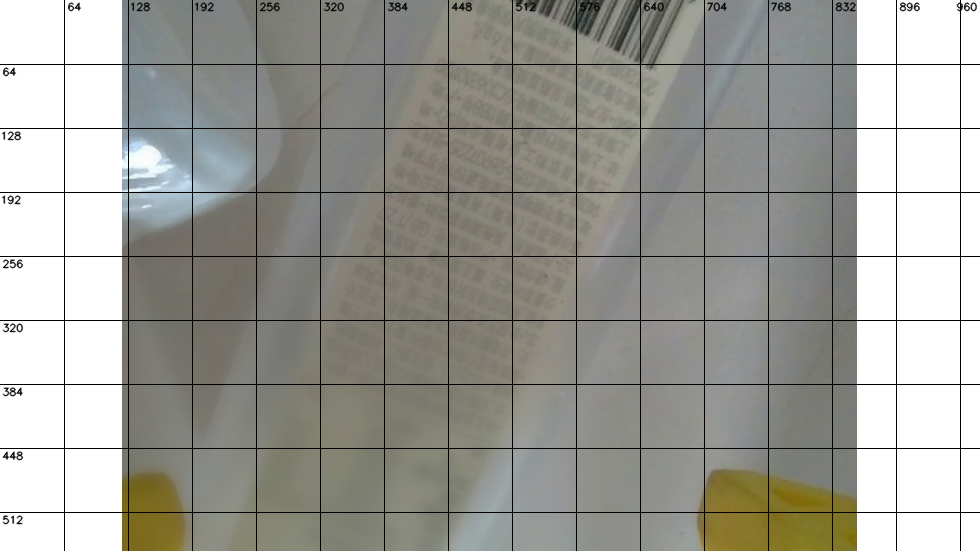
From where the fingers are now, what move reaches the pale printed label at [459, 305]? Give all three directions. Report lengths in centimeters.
right: 0.3 cm, then up: 3.4 cm, then forward: 0.5 cm
